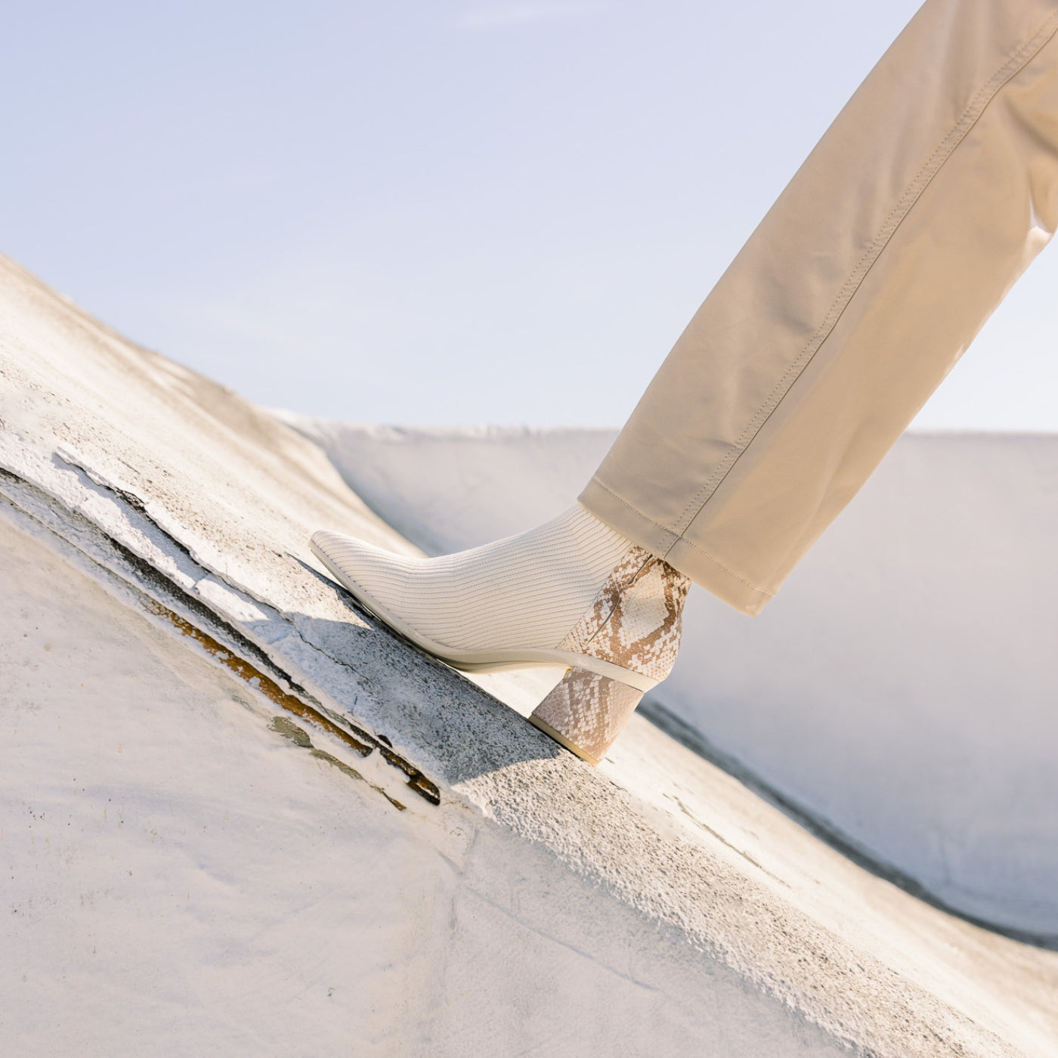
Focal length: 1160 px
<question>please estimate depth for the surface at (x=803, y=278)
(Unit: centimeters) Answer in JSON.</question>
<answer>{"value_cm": 70.2}</answer>
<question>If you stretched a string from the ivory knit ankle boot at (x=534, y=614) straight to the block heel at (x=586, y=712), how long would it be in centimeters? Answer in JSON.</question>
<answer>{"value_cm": 7.4}</answer>
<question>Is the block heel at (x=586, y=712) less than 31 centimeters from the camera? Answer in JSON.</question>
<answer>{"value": false}</answer>
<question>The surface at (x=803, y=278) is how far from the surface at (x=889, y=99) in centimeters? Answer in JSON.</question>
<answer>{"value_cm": 11.6}</answer>
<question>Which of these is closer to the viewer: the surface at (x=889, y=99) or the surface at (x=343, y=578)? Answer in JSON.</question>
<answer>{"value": "surface at (x=889, y=99)"}</answer>
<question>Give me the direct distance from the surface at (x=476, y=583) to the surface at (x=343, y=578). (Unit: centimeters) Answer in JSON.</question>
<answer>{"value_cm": 10.4}</answer>
